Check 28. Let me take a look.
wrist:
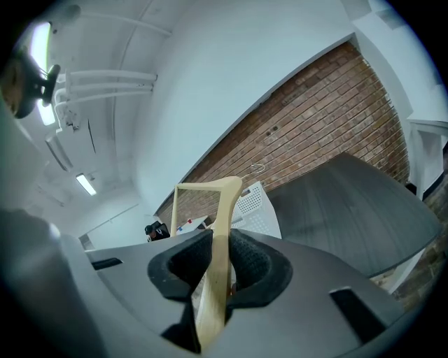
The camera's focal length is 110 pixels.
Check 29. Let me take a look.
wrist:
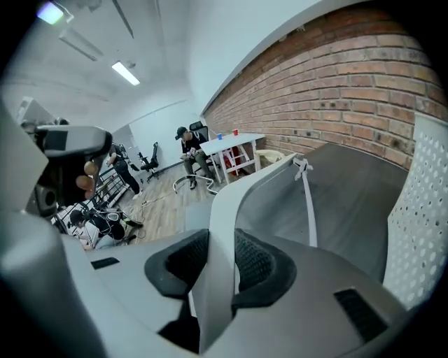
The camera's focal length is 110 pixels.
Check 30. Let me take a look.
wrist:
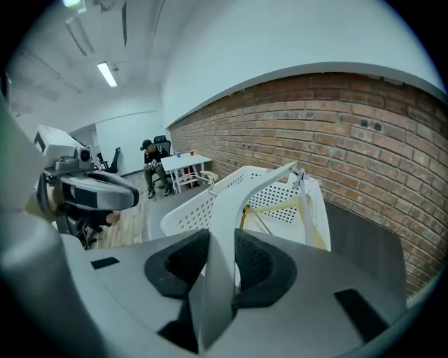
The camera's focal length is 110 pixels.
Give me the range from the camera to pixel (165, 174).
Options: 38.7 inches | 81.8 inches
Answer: 81.8 inches
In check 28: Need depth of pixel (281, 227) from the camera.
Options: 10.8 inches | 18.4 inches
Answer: 18.4 inches
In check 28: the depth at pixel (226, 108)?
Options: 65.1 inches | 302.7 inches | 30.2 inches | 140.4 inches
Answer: 30.2 inches
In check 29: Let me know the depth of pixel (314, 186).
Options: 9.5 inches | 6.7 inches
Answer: 9.5 inches
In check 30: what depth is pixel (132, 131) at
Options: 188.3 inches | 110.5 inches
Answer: 110.5 inches
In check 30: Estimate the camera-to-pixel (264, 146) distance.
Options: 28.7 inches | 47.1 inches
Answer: 28.7 inches
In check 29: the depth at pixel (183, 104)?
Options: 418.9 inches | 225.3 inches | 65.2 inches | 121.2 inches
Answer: 121.2 inches
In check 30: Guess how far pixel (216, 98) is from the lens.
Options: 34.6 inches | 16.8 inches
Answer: 34.6 inches
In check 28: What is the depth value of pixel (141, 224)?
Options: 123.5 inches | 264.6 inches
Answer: 123.5 inches
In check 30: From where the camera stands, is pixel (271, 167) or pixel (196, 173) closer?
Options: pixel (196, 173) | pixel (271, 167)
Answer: pixel (271, 167)
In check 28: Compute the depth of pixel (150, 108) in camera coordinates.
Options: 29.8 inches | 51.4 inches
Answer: 51.4 inches
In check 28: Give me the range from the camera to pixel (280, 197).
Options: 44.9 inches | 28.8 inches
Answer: 28.8 inches
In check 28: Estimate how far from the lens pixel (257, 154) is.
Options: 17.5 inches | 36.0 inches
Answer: 36.0 inches
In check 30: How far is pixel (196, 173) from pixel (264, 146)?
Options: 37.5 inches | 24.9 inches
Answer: 37.5 inches
